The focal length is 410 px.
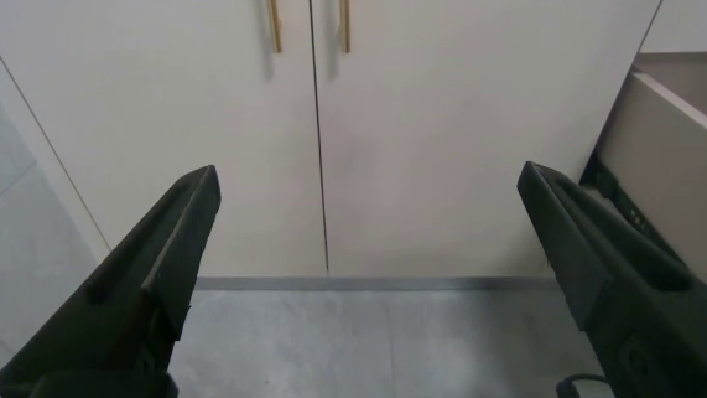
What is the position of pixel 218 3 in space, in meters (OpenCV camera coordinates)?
(-0.162, -0.235, 0.471)

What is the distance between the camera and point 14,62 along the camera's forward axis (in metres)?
0.505

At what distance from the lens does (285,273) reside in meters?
0.820

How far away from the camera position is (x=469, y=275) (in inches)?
32.90

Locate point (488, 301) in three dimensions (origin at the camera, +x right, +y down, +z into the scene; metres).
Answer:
(0.308, 0.235, 0.925)

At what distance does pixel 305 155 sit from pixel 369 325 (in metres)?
0.445

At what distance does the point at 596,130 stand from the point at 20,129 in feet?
2.809

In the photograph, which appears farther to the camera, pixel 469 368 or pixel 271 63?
pixel 469 368

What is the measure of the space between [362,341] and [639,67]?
0.694 meters

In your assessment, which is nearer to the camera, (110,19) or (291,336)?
(110,19)

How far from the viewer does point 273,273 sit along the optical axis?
0.817 m

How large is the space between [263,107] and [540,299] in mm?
754

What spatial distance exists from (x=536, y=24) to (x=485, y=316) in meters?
0.625

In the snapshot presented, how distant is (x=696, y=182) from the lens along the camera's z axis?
1.537ft

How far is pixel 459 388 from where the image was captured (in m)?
0.777

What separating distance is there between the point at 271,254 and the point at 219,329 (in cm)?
23.5

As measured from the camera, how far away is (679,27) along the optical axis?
508 millimetres

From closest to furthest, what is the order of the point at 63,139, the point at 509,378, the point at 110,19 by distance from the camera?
the point at 110,19 < the point at 63,139 < the point at 509,378

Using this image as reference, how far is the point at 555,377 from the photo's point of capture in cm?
79.4

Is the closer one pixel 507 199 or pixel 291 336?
pixel 507 199

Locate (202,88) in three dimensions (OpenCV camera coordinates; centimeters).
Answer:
(-20.8, -15.2, 54.4)

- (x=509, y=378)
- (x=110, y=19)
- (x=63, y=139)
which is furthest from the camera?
(x=509, y=378)

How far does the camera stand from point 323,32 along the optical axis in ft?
1.646
